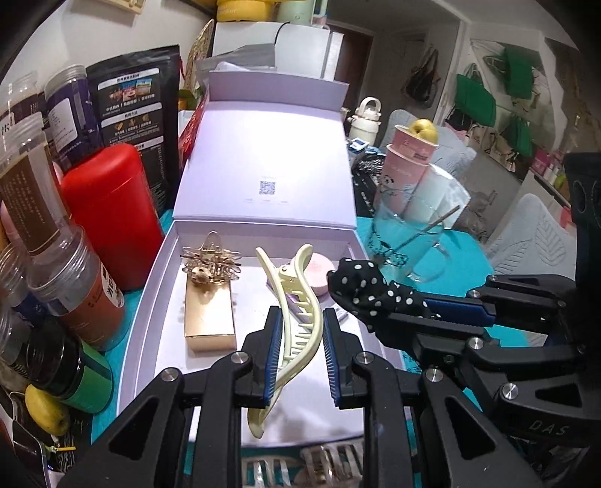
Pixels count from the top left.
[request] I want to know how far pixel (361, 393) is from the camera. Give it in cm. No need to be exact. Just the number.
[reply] 7
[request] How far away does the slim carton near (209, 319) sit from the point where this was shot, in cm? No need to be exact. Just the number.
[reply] 18
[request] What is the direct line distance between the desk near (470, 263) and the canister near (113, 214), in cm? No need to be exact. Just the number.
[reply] 54
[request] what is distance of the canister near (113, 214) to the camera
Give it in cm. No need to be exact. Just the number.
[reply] 16
